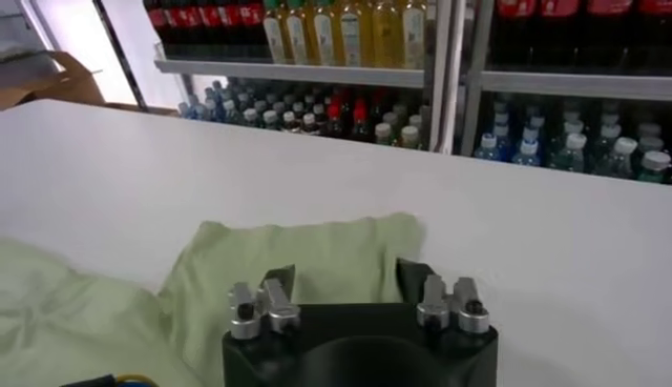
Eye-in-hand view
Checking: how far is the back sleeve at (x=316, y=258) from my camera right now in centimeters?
approx. 24.4 cm
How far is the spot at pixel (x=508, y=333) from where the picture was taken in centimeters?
approx. 18.6 cm
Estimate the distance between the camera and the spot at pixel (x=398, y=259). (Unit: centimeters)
approx. 23.0 cm
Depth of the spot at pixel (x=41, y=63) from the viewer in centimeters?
approx. 246.5 cm
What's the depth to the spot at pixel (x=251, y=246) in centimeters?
approx. 26.1 cm
